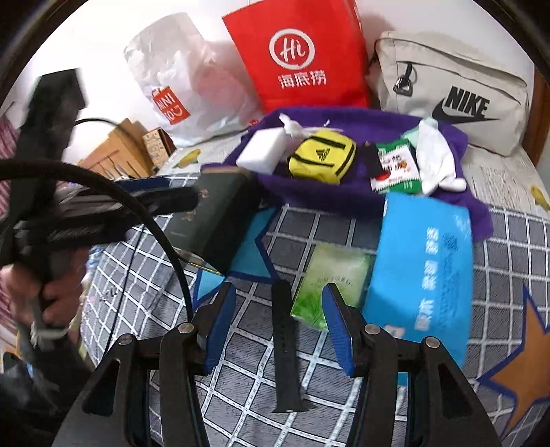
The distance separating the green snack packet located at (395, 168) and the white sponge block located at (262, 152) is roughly 0.18 m.
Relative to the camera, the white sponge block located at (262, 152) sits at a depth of 0.28 m.
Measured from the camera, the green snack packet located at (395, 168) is 0.22 m away.
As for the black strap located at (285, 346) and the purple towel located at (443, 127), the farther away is the purple towel.
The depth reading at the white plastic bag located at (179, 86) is 0.31 m.
